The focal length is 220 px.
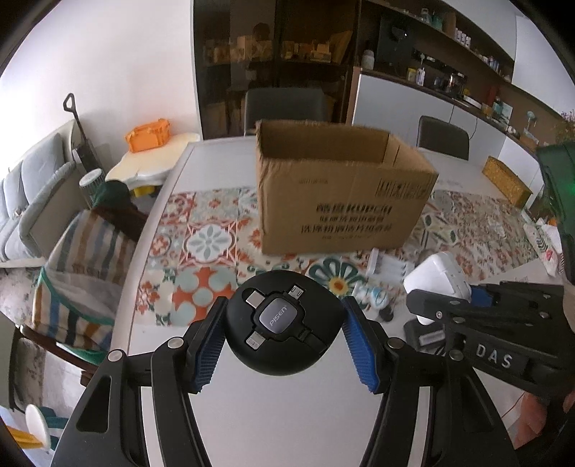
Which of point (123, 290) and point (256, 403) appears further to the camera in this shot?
point (123, 290)

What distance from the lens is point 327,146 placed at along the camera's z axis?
33.2cm

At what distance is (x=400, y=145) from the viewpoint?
0.300 metres

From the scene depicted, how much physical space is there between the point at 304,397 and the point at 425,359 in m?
0.182

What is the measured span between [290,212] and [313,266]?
9.3cm

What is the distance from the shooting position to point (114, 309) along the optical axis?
0.916 feet

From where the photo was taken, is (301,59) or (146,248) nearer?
(146,248)

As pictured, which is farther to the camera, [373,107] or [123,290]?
[373,107]

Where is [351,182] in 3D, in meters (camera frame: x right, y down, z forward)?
(0.072, -0.068, 0.228)

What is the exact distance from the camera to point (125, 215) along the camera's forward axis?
0.374 metres

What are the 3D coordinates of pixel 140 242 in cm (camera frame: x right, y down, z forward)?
(-25.2, -0.3, 32.6)

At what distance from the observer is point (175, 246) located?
0.327 metres

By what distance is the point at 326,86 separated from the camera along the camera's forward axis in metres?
1.072

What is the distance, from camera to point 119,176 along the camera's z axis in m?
0.959

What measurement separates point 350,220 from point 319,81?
3.964ft

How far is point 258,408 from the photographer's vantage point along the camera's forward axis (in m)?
0.185

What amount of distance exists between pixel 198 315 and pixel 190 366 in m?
0.210

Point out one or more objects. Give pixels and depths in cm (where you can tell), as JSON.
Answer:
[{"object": "round black PISEN cable reel", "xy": [284, 323]}, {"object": "open cardboard box", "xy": [338, 194], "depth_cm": 24.0}]
